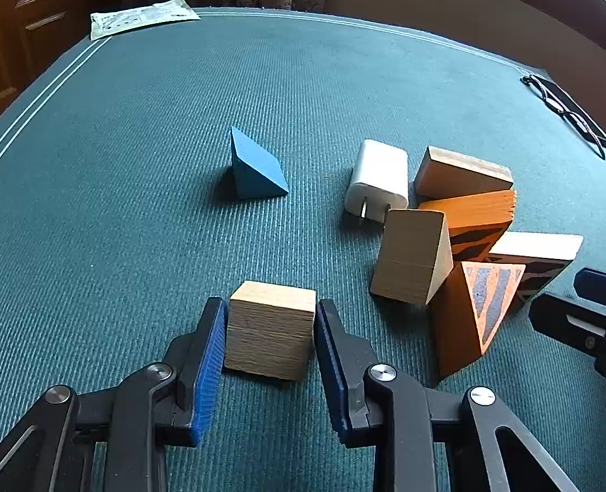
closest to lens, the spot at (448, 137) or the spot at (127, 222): the spot at (127, 222)
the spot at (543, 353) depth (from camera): 0.138 metres
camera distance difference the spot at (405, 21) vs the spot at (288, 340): 0.561 metres
